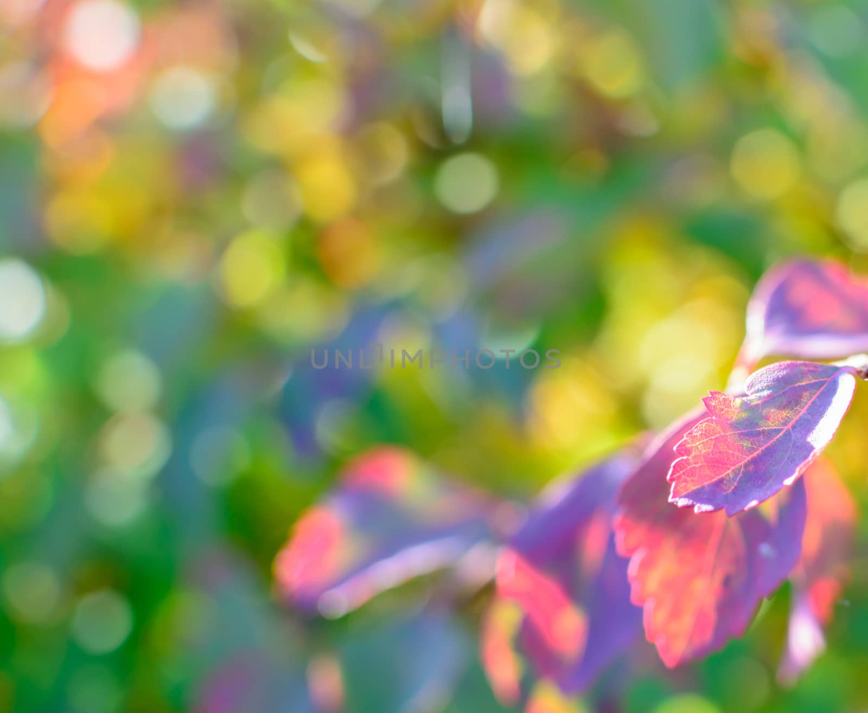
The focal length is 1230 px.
* **nearer to lens (the blurred leaf shape at (x=562, y=591) / the leaf at (x=700, y=557)):** The leaf
